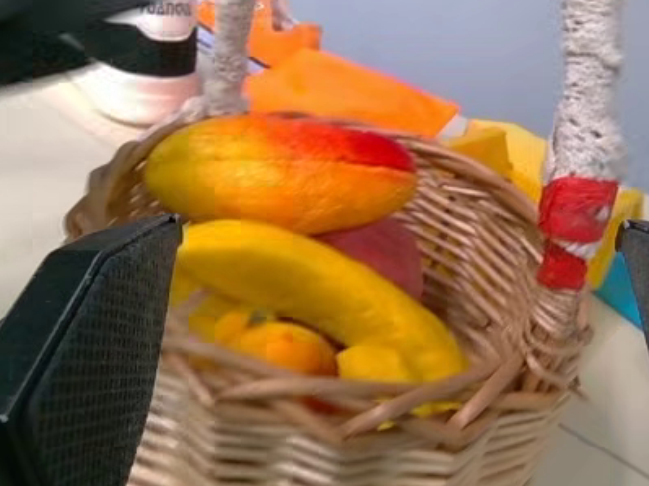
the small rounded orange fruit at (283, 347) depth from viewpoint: 0.239 metres
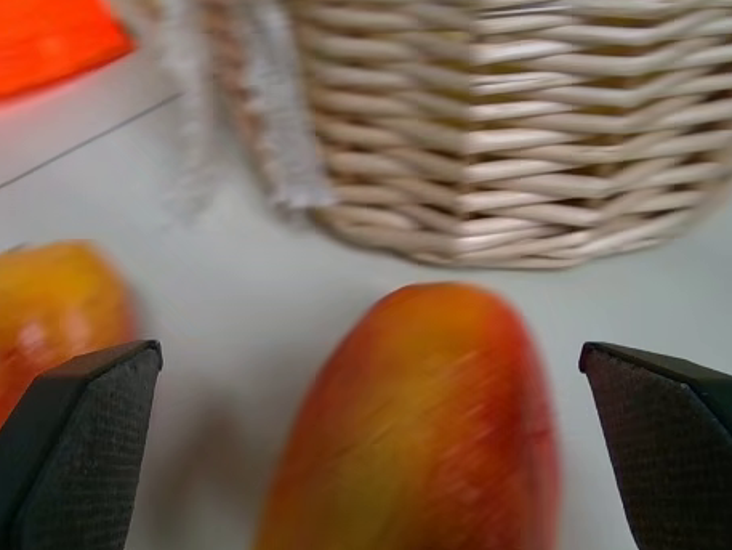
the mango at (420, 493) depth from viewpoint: 0.098 metres
